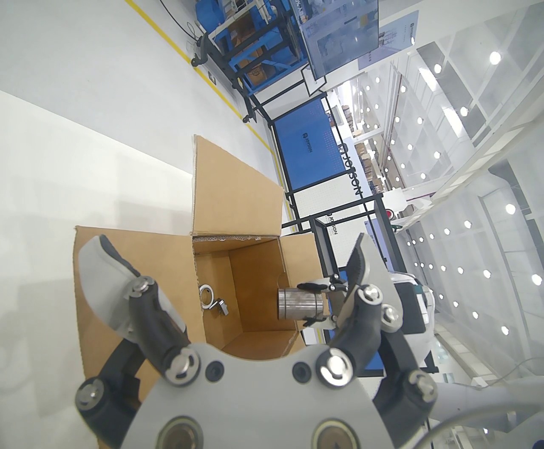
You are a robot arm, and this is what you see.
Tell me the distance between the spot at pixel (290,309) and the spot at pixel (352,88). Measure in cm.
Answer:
around 510 cm
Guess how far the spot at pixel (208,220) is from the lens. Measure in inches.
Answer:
around 11 in
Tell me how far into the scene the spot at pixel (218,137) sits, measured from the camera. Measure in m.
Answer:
around 1.98 m
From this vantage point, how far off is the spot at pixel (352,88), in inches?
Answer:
around 158 in
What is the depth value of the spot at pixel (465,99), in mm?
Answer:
around 2907 mm
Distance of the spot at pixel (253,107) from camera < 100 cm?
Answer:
no
